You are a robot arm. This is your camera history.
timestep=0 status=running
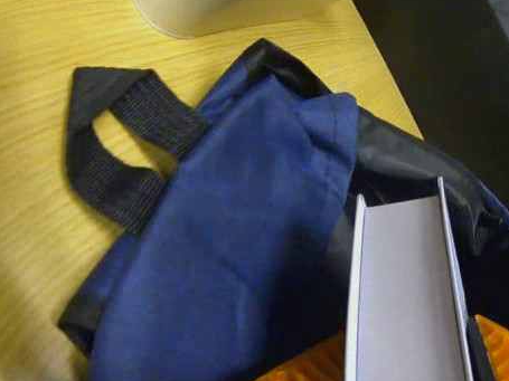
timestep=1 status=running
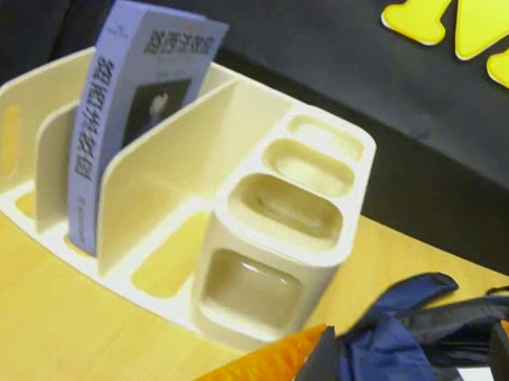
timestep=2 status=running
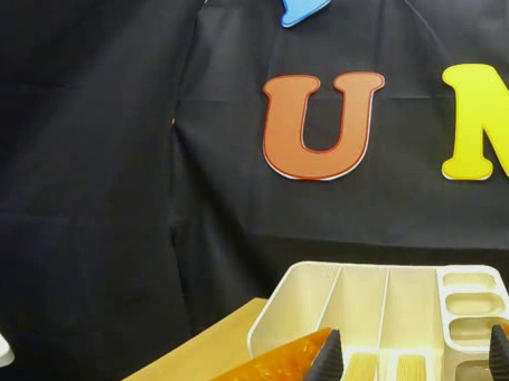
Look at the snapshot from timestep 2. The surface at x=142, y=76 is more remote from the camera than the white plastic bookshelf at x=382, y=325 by 0.40 meters.
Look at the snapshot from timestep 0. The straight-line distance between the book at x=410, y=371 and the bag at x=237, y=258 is 0.08 meters.
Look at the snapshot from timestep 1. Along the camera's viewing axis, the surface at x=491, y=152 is 0.49 meters out.
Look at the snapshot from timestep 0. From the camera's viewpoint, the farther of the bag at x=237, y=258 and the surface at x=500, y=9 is the surface at x=500, y=9.
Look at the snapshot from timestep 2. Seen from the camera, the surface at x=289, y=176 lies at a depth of 0.87 meters.
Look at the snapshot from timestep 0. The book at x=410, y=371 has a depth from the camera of 0.08 meters.
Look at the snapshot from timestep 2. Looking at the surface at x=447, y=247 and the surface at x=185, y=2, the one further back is the surface at x=185, y=2.
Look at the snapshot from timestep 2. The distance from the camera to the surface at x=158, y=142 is 0.98 meters.
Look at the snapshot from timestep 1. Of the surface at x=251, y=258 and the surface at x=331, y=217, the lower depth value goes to the surface at x=251, y=258.
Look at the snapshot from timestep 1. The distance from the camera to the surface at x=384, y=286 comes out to 0.42 meters.
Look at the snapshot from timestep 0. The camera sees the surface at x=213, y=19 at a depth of 0.17 meters.
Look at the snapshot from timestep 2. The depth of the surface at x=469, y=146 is 0.65 meters.
